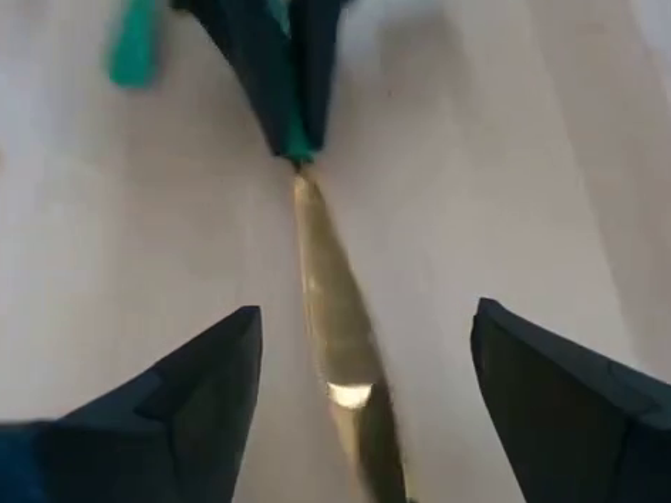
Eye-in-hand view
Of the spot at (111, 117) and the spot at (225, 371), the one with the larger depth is the spot at (111, 117).
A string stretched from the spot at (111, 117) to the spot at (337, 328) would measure 13.1 centimeters.
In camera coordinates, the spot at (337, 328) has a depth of 16.3 centimeters.
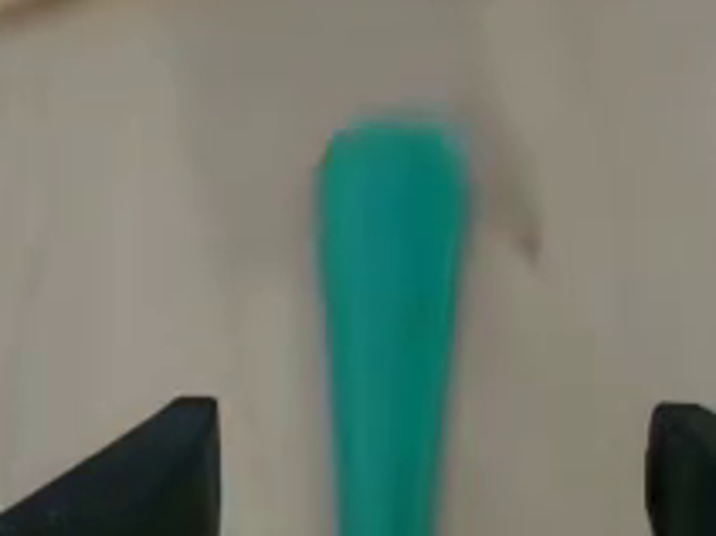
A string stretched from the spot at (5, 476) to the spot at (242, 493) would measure 3.6 centimeters.
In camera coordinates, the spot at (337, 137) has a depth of 17.5 centimeters.
